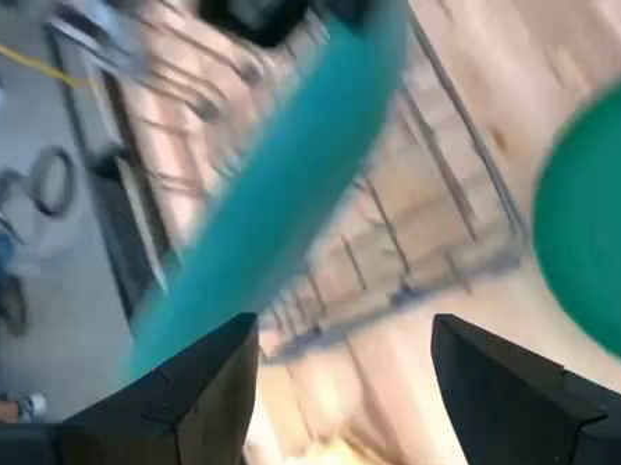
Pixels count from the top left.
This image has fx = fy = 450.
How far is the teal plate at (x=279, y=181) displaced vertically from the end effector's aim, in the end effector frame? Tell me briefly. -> Just 27 millimetres up.
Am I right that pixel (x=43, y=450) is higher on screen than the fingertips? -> No.
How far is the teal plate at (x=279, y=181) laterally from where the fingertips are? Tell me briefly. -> My estimate is 21 millimetres to the left.
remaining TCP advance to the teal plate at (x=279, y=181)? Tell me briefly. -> 53 millimetres in the pointing direction.
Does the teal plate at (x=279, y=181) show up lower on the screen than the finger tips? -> No.
